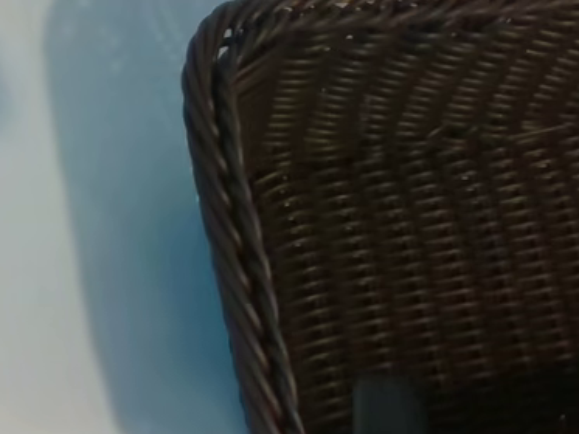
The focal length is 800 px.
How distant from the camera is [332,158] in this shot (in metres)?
0.28

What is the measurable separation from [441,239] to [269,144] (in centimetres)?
7.2

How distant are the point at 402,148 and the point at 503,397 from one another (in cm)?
9.4

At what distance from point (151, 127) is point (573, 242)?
0.16 metres

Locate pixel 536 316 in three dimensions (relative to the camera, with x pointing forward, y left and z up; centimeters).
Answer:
(30.1, -8.9, -3.6)

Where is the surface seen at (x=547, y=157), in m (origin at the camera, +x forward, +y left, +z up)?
(0.314, -0.099, 0.023)

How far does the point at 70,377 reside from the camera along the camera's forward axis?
0.25 metres

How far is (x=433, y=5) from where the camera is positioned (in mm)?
241

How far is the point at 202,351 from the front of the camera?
0.878 ft

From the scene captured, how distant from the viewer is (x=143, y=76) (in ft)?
0.88

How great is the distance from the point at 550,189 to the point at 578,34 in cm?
6.3

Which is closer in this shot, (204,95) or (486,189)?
(204,95)

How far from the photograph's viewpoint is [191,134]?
0.714 feet

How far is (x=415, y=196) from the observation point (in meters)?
0.29

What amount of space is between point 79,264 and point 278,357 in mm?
80

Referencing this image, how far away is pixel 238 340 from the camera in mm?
211

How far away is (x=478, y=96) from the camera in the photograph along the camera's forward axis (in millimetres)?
289

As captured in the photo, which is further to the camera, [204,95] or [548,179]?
[548,179]

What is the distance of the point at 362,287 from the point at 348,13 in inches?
3.82

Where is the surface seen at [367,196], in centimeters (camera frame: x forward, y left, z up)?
(28.7, -2.7, 0.7)
